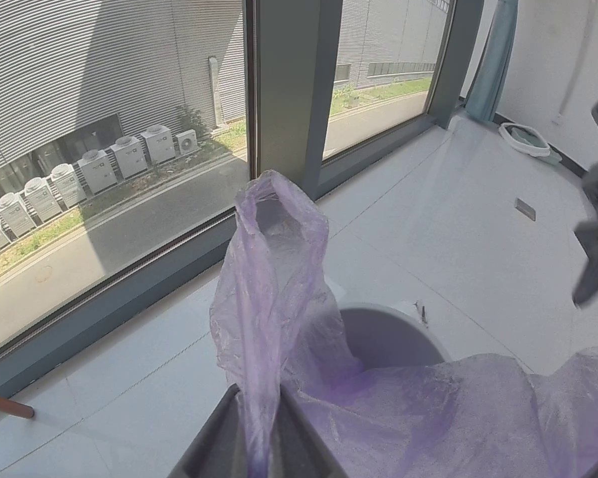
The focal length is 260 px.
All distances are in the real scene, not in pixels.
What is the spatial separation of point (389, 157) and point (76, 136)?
109.6cm

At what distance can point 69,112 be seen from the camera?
0.27 metres

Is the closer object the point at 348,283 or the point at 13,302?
the point at 13,302

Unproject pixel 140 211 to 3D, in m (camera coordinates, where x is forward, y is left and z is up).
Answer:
(0.467, 0.320, 0.059)

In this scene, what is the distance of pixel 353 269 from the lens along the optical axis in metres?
0.65

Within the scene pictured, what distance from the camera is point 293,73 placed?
42.3cm

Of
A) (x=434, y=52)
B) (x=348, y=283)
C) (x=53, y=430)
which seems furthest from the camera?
(x=434, y=52)

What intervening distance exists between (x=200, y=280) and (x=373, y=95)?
918 mm

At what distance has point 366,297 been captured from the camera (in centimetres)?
60.1

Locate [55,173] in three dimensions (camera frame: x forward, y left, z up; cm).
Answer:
(29.5, 37.9, 11.2)

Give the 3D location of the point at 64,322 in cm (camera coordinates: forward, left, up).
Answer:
(37.7, 46.9, -17.0)

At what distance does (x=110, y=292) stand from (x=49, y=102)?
1.249 ft

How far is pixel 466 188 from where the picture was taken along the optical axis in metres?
1.03

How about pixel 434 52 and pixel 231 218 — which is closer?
pixel 231 218

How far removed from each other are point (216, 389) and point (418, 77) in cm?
155.9

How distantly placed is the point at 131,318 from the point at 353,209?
26.69 inches

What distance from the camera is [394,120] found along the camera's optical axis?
1.22m

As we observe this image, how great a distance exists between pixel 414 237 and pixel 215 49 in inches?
27.25

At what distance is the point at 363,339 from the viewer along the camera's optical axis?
329 millimetres

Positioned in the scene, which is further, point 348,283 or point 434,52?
point 434,52

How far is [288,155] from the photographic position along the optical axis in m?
0.54

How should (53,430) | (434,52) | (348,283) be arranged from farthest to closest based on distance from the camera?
(434,52), (348,283), (53,430)

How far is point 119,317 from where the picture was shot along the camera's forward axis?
43.9 centimetres
